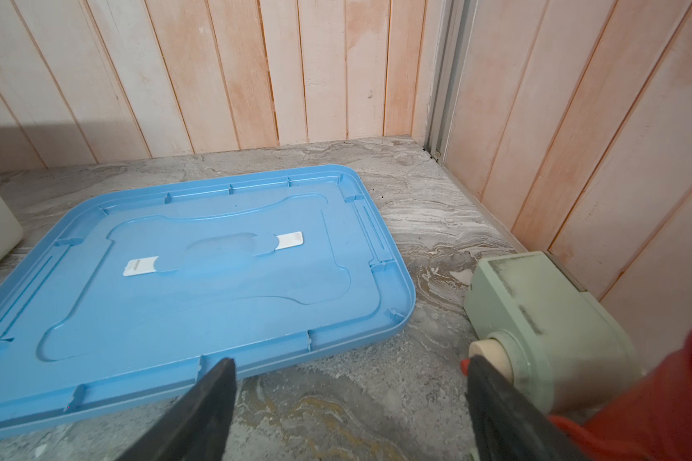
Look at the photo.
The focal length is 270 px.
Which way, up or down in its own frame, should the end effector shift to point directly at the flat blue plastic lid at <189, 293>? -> Down
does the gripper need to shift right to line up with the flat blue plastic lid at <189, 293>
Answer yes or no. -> No
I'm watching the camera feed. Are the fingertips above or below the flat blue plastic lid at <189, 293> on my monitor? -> Below
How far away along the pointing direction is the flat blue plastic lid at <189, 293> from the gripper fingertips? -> 125 mm
